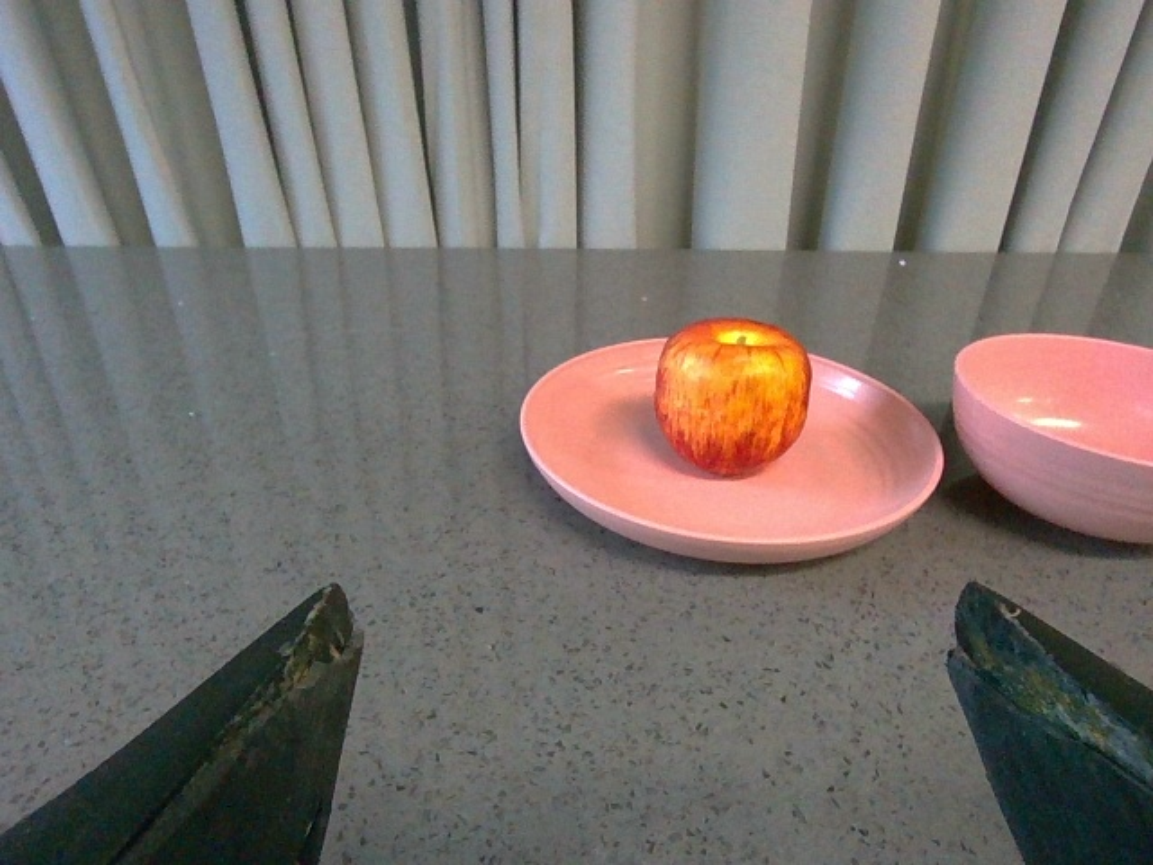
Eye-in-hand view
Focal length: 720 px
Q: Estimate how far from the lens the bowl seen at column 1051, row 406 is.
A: 36.2 cm
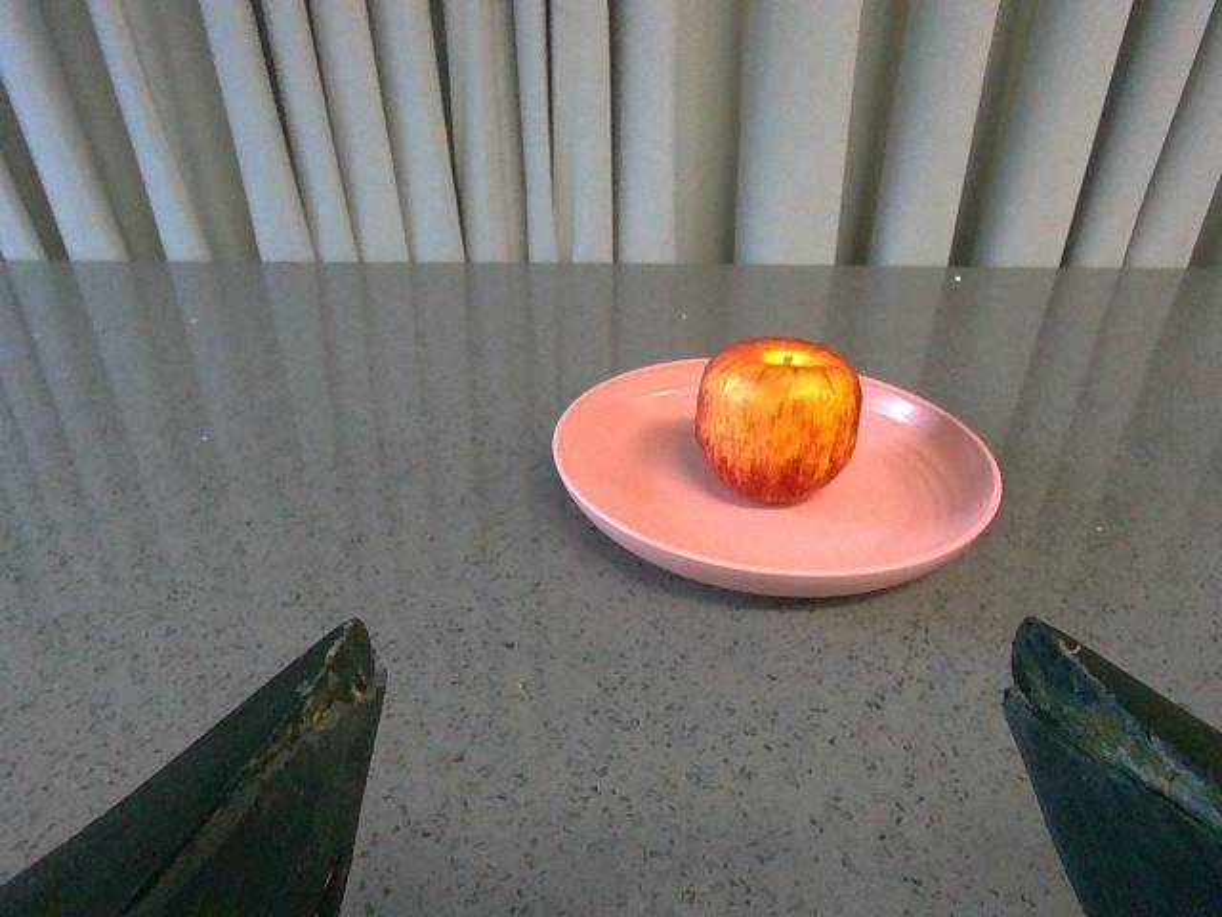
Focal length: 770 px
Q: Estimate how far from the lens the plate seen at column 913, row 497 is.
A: 33.1 cm
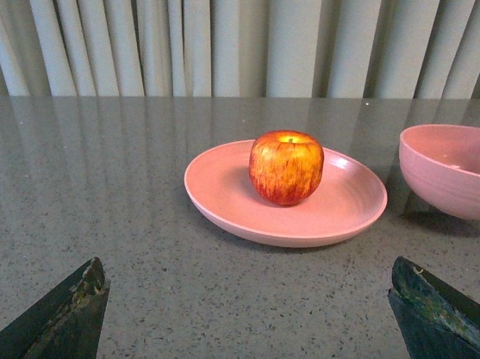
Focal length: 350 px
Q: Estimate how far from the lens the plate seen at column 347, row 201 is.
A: 33.1 cm
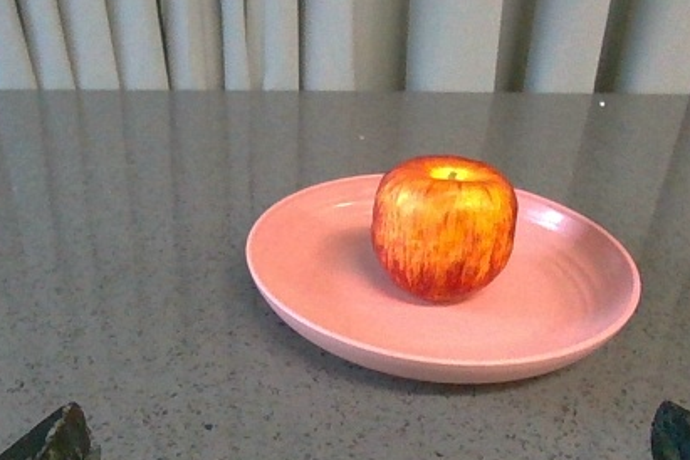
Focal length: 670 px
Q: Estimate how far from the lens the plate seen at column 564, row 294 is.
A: 33.2 cm
